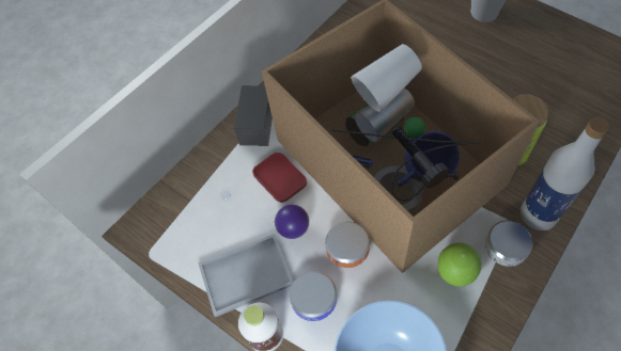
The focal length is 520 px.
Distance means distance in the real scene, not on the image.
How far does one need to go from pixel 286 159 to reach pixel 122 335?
3.009 feet

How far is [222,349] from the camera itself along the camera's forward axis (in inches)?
63.00

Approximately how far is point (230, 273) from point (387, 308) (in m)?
0.31

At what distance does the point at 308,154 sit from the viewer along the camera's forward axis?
3.347 ft

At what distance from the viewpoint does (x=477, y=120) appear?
998 mm

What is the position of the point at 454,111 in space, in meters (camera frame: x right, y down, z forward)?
(0.296, -0.132, 1.047)

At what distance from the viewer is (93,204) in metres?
1.17

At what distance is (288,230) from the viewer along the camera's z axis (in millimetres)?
978

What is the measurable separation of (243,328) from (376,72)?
498 millimetres

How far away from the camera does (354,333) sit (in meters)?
0.89

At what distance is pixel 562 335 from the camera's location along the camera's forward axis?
152.5 cm

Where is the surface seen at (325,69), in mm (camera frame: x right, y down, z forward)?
(32, -215, 1068)

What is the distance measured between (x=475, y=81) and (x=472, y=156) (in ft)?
0.66

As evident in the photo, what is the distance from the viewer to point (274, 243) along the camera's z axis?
1.02 meters

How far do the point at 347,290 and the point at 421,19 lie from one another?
2.417 feet

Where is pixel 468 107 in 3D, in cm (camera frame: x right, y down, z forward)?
(31.0, -13.5, 99.8)

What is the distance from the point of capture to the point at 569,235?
0.98 metres
